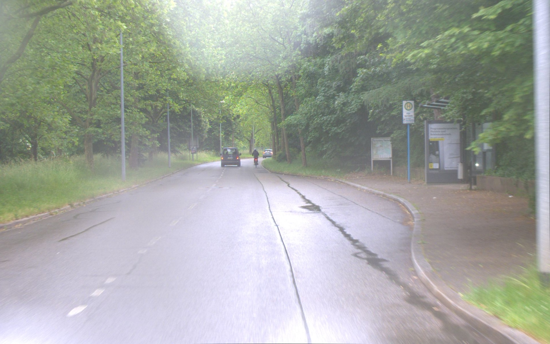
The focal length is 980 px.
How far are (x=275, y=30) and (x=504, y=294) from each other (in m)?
55.6

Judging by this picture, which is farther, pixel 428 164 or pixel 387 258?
pixel 428 164

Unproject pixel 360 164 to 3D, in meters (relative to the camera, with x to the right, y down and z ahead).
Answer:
(4.90, -0.22, 54.78)

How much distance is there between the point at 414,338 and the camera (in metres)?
8.27

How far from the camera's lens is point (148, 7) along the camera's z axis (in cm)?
2847

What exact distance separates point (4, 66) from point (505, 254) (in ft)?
91.6

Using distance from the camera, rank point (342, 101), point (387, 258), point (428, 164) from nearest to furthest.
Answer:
point (387, 258) → point (428, 164) → point (342, 101)

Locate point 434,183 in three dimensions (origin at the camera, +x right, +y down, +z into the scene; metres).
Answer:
(6.00, 0.55, 36.42)

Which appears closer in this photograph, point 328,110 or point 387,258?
point 387,258

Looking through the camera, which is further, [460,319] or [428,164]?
[428,164]

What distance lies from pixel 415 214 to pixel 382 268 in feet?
33.1

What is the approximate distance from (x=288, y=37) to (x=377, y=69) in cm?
3112

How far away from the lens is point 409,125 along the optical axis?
4302 cm

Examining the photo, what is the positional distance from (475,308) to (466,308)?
21cm

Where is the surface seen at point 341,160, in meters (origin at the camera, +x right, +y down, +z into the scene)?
(4.38, -0.48, 62.44)

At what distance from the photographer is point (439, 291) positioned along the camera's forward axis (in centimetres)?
1045

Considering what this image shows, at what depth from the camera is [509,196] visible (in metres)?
26.8

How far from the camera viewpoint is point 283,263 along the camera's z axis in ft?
45.6

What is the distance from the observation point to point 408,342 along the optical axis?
26.6 feet

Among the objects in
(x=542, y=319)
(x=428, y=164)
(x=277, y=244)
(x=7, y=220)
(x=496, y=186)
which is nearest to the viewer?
(x=542, y=319)

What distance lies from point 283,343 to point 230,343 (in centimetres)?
50

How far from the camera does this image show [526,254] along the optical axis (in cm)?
1372

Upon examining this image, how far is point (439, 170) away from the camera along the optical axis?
3646 centimetres
